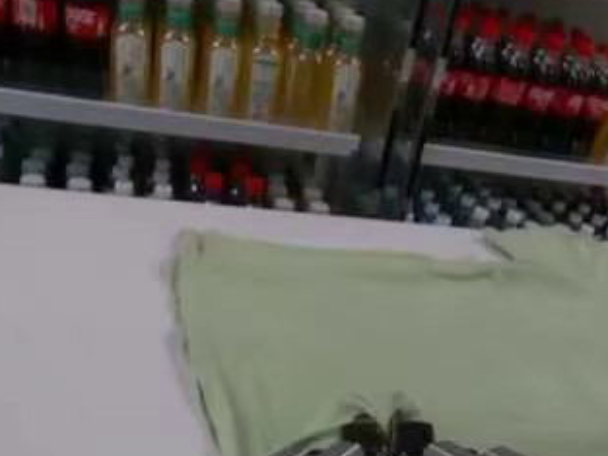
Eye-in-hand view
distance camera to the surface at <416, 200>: 1.4 metres
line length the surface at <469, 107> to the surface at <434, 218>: 0.2 metres
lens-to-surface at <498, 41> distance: 1.2 metres
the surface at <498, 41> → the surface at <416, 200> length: 0.4 metres
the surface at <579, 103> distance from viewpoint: 1.3 metres
